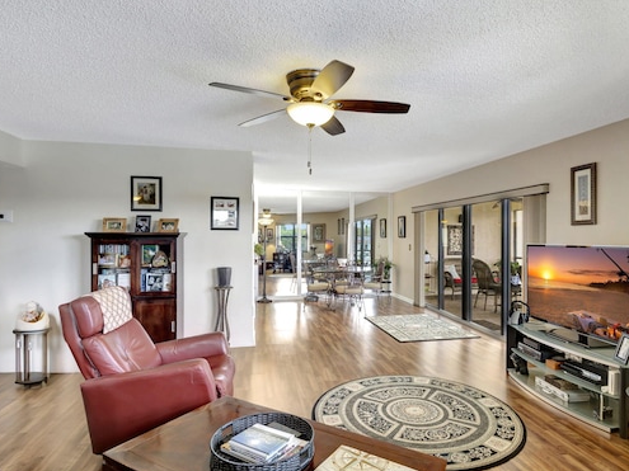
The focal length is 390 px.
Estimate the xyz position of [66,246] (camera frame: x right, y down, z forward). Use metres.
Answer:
(-2.62, 0.12, 4.35)

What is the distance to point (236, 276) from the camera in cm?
472

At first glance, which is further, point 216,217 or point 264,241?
point 264,241

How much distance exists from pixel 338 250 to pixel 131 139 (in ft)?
30.0

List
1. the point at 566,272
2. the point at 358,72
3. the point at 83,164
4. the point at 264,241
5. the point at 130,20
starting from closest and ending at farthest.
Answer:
the point at 130,20
the point at 358,72
the point at 566,272
the point at 83,164
the point at 264,241

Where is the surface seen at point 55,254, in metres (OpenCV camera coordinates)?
(-2.72, 0.20, 4.33)

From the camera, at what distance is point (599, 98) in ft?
8.46

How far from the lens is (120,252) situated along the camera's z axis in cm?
416

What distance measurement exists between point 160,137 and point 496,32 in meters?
3.33

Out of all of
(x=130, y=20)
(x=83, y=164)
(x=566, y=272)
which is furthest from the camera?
(x=83, y=164)

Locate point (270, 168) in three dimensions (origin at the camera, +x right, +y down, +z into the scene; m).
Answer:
(-0.65, -1.01, 5.83)

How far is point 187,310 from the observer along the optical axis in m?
4.63

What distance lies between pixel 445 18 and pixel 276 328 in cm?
491

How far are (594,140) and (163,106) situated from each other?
3.76 m

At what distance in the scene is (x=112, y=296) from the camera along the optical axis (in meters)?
3.04

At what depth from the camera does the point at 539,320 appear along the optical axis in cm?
347

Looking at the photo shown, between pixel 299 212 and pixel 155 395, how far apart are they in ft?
20.2

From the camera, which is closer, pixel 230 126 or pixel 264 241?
pixel 230 126

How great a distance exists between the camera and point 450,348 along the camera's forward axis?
4614mm

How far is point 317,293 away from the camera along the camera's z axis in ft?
28.6

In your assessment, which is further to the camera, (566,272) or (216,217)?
(216,217)

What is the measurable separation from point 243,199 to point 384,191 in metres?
4.53

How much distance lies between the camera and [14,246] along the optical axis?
4.28 meters
